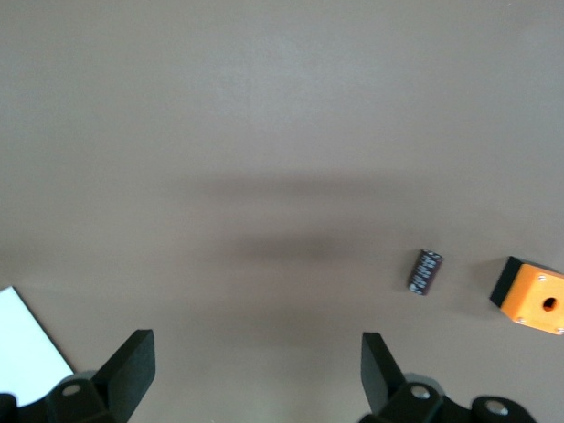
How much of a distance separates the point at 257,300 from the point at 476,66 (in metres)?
0.45

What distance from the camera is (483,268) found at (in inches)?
20.52

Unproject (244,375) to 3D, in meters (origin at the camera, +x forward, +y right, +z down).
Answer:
(0.578, -0.061, 0.271)

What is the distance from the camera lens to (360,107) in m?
0.47

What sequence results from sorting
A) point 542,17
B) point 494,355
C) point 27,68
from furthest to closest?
point 494,355
point 27,68
point 542,17

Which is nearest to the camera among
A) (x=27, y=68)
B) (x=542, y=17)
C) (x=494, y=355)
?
(x=542, y=17)

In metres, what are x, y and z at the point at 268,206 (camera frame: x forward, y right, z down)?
(0.507, -0.019, -0.008)

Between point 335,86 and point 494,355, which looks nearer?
point 335,86

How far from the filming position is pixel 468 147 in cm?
47.9

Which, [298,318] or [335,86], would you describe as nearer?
[335,86]

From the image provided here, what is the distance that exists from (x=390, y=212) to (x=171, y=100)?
0.34m

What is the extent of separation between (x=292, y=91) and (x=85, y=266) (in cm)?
40.2

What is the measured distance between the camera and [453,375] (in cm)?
56.8

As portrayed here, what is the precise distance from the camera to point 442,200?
0.50 meters

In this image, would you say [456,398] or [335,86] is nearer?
[335,86]

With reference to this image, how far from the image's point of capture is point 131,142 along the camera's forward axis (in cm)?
49.0

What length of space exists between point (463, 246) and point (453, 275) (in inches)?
1.86

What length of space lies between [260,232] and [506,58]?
39.9cm

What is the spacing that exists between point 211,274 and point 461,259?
0.37 meters

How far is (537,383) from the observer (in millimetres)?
568

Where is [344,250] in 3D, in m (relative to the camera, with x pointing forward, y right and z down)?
(0.521, 0.092, 0.058)

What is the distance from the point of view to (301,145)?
19.09 inches

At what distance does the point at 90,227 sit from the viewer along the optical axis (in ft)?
1.72
